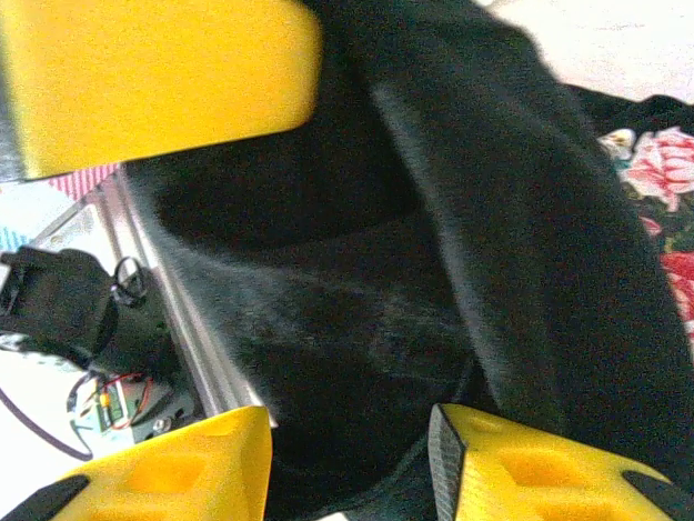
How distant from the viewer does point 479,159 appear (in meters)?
0.07

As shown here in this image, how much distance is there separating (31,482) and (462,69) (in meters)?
0.54

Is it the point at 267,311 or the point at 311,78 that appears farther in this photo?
the point at 267,311

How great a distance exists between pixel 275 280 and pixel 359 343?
0.03 m

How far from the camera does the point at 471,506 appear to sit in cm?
6.4

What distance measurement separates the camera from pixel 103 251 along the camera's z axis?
542mm

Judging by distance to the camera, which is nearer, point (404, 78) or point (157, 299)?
point (404, 78)

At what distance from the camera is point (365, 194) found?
0.243ft

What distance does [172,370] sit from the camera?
1.337ft

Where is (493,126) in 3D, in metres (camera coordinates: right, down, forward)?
(0.023, -0.021, 0.069)

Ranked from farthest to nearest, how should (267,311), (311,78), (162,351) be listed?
(162,351) → (267,311) → (311,78)

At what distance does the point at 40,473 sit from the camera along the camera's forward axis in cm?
42.0

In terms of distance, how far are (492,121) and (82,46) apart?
0.06 metres

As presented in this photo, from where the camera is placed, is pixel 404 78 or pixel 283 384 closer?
pixel 404 78

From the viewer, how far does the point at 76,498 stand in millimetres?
59

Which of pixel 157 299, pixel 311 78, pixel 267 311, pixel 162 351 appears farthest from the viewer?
pixel 157 299

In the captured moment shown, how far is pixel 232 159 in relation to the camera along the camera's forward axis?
0.225 ft

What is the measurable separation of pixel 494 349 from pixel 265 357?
0.05 m

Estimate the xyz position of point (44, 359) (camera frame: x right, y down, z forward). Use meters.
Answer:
(-0.228, 0.074, 0.323)

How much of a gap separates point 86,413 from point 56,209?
0.33 metres

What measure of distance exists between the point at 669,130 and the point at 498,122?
315 mm

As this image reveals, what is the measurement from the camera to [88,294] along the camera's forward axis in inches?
13.28

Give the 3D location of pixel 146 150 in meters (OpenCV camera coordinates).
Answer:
(-0.026, -0.014, 0.057)
